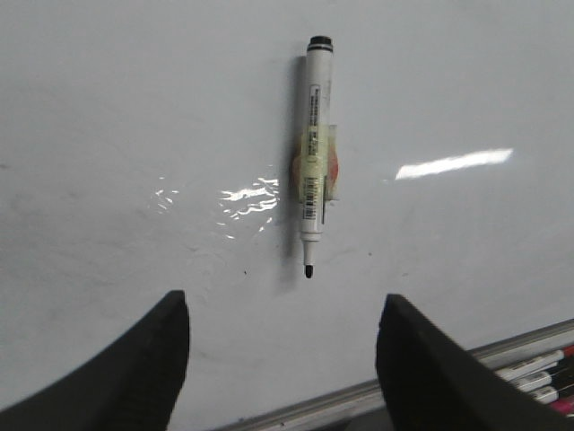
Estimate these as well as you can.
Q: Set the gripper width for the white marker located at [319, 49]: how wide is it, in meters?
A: 0.014 meters
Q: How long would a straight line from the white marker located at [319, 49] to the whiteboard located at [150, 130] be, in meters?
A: 0.103 meters
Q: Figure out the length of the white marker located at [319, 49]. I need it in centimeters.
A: 13.9 centimeters
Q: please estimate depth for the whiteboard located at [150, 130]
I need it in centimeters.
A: 23.7 centimeters
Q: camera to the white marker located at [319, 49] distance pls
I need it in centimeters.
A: 24.8 centimeters
